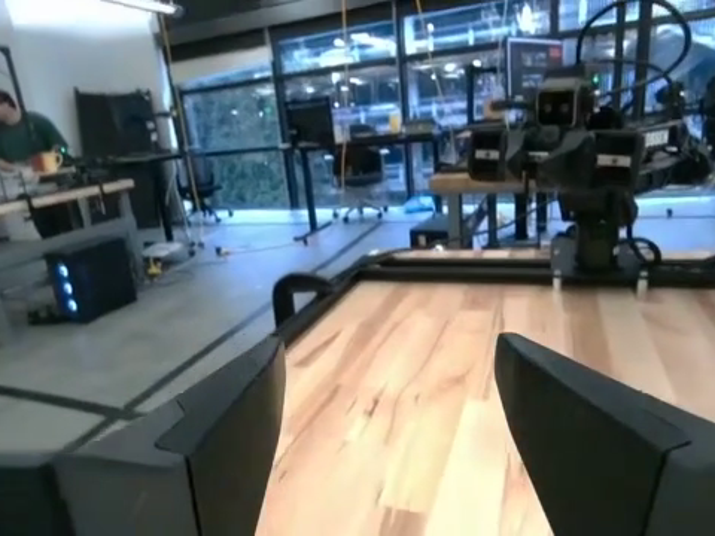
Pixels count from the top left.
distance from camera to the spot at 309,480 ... 37.2cm
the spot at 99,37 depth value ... 468.1cm
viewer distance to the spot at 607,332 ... 56.1cm
